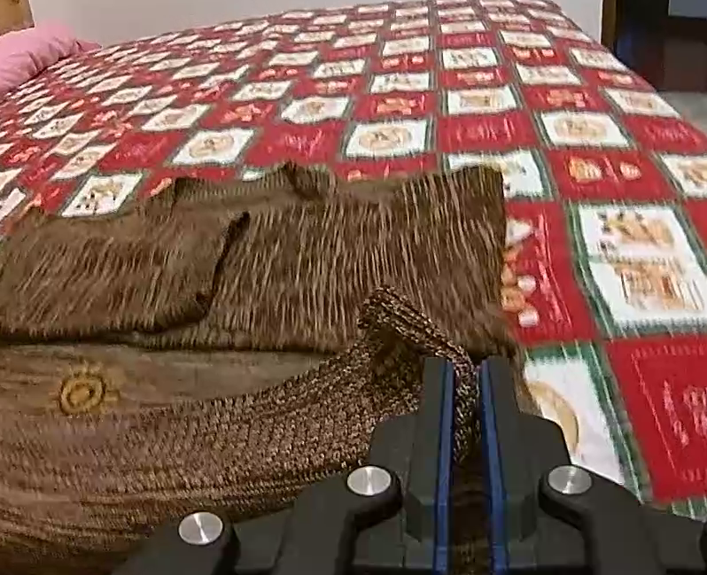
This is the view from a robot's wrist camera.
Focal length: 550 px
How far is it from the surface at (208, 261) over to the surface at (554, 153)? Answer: 31.0 cm
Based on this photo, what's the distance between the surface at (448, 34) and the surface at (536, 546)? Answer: 91.4 cm
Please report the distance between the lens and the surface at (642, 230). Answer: 34.7 cm
